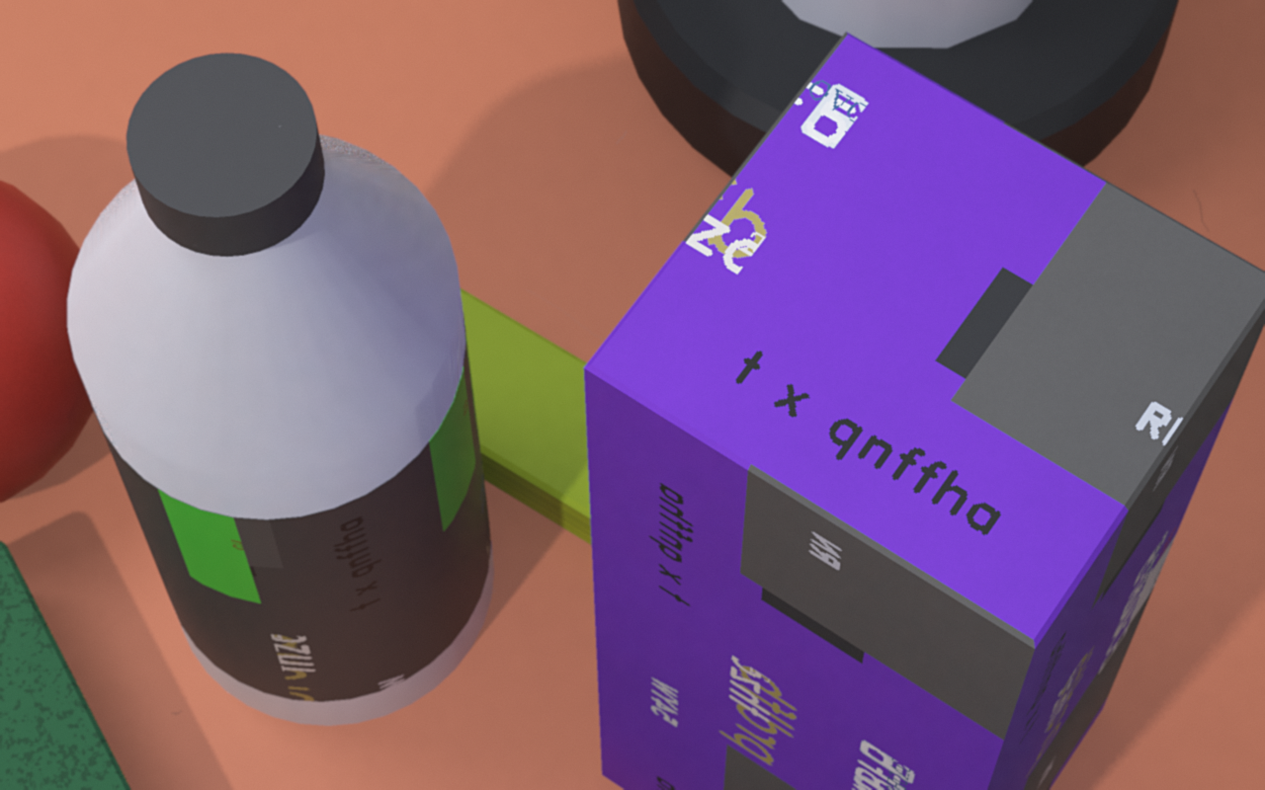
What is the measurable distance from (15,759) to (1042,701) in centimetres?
21.7

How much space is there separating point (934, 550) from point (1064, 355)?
0.123 feet

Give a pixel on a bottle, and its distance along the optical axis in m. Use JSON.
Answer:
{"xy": [288, 397], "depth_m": 0.487}

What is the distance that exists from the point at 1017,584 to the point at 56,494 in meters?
0.282

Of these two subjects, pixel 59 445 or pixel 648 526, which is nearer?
pixel 648 526

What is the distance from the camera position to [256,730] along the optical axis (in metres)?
0.610

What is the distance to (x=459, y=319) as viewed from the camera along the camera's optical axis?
1.677ft

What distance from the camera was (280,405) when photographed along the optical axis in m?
0.487

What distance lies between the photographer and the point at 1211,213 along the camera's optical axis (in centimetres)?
66.2

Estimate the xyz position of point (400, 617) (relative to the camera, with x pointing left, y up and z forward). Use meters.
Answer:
(0.045, -0.043, 0.570)

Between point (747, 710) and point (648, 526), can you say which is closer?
point (648, 526)

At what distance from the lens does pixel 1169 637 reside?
0.618m

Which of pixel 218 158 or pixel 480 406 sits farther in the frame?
pixel 480 406

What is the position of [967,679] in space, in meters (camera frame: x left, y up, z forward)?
(-0.050, -0.043, 0.438)

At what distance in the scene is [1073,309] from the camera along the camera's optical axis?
1.426 feet

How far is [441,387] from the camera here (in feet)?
1.671

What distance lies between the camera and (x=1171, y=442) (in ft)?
1.397

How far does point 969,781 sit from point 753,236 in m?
0.099
